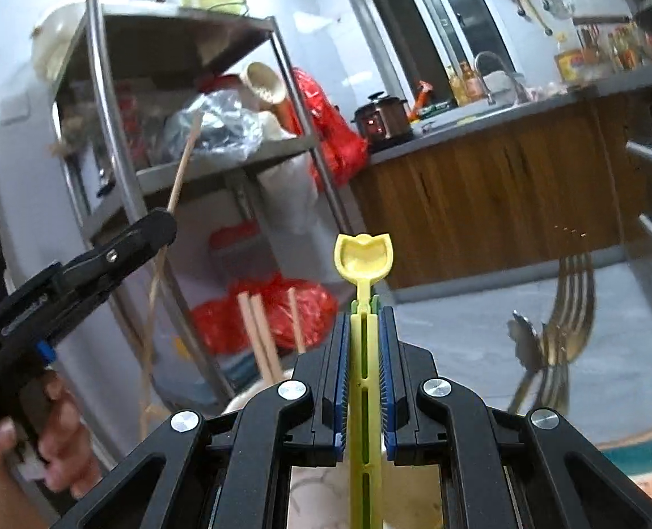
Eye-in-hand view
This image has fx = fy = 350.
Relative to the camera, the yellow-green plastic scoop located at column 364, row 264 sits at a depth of 14.7 cm.
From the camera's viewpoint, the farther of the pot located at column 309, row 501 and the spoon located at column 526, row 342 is the pot.
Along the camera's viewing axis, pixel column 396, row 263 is 175.1 cm out.
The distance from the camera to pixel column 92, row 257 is 13.4 cm.
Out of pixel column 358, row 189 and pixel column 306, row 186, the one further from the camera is pixel column 358, row 189.
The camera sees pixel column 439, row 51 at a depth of 177.1 cm.
